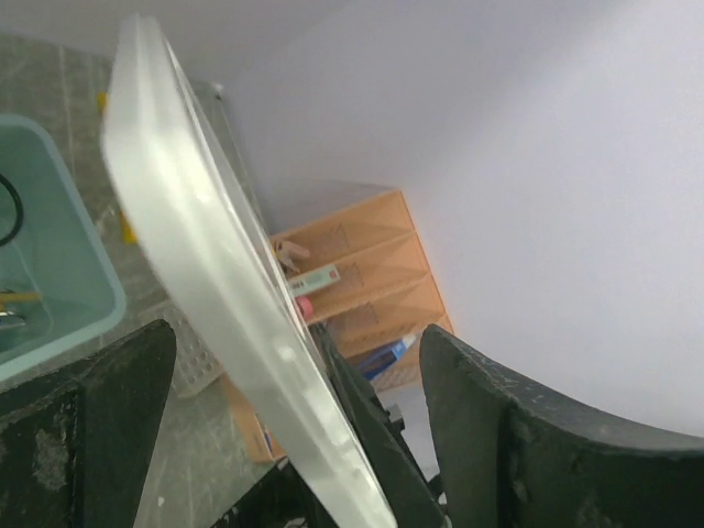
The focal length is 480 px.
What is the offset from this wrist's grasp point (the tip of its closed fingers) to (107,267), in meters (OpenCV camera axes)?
(-0.218, -0.015, 0.291)

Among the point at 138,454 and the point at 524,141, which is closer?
the point at 138,454

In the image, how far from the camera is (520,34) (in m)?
0.76

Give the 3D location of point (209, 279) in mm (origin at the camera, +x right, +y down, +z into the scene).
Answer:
(-33, 4, 107)

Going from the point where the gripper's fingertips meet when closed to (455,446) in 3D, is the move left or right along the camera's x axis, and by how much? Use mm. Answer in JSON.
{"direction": "right", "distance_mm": 41}

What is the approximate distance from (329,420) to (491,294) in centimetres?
75.0

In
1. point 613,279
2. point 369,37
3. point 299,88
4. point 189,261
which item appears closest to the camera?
point 189,261

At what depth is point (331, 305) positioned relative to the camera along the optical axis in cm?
91.4

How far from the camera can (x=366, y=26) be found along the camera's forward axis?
0.85 meters

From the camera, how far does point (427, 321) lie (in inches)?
34.43

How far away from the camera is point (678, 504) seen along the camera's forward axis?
0.05 meters

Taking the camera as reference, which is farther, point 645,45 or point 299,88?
point 299,88

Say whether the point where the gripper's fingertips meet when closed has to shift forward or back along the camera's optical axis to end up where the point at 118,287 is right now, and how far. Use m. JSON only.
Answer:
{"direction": "forward", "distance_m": 0.296}

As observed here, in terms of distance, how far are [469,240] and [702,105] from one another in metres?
0.37

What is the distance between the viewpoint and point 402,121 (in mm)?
859

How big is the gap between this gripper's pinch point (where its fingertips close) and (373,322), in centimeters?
78.9

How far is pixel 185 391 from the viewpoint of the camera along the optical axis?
2.131 feet

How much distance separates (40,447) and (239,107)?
1.00 metres

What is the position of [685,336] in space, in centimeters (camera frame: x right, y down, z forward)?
(50.4, 11.0, 75.5)

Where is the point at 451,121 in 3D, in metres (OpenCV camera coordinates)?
(0.168, -0.243, 0.825)

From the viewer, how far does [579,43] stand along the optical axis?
73.6 cm

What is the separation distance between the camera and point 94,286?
445mm

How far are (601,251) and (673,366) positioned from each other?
20.8 cm

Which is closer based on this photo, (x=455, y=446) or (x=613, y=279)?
(x=455, y=446)

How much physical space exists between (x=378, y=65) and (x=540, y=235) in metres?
0.41

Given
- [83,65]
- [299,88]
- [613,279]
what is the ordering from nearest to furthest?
[83,65] < [613,279] < [299,88]

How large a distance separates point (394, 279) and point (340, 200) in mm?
187
